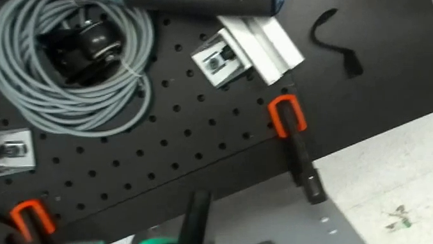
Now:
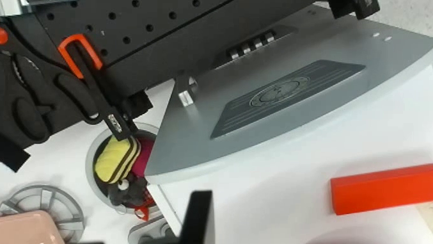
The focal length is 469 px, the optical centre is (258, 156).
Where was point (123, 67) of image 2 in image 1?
[75, 230]
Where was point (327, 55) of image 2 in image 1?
[274, 234]
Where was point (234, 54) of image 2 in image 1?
hidden
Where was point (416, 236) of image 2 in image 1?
out of view
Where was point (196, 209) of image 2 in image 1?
on the gripper
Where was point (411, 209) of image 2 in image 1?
out of view
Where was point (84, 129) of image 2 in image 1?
out of view
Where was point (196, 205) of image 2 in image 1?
on the gripper
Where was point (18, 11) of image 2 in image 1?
out of view
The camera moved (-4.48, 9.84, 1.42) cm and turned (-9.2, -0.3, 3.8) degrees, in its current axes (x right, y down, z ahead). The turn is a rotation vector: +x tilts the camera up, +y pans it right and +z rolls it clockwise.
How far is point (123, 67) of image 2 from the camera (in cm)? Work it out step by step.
Match in image 1: (75, 230)
Lens distortion: small
Without the rotation = (75, 230) rotated by (9.2, 0.3, -3.8) degrees = (83, 166)
Parallax in y = 166 - 67 = 99 px
Pixels from centre = 166 - 156 = 10 px
Depth = (focal length * move down - pixels from centre * move ahead) / parallax = (469 * 9.84 - 10 * 1.42) / 99 = (4614.96 - 14.2) / 99 = 4600.76 / 99 = 46.5 cm
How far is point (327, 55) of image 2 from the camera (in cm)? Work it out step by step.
Match in image 1: (274, 234)
Lens distortion: small
Without the rotation = (274, 234) rotated by (9.2, 0.3, -3.8) degrees = (279, 157)
Parallax in y = 157 - 55 = 102 px
Pixels from centre = 157 - 156 = 1 px
Depth = (focal length * move down - pixels from centre * move ahead) / parallax = (469 * 9.84 - 1 * 1.42) / 102 = (4614.96 - 1.42) / 102 = 4613.54 / 102 = 45.2 cm
